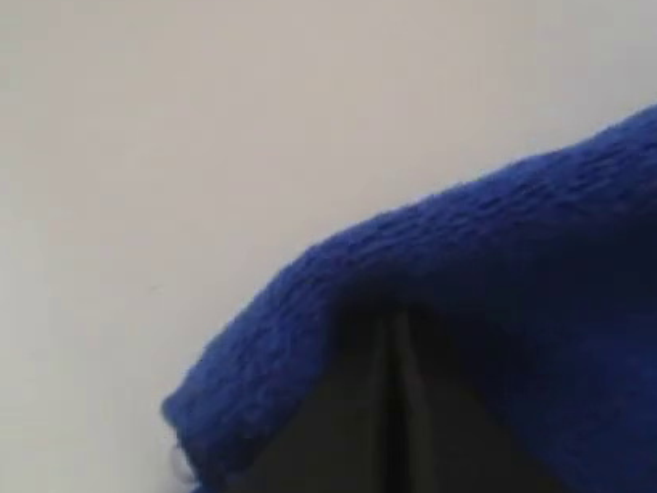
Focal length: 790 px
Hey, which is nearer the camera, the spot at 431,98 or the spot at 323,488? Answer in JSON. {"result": "spot at 323,488"}
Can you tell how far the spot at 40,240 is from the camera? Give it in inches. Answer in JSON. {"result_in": 6.7}
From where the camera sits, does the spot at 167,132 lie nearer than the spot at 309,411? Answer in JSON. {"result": false}
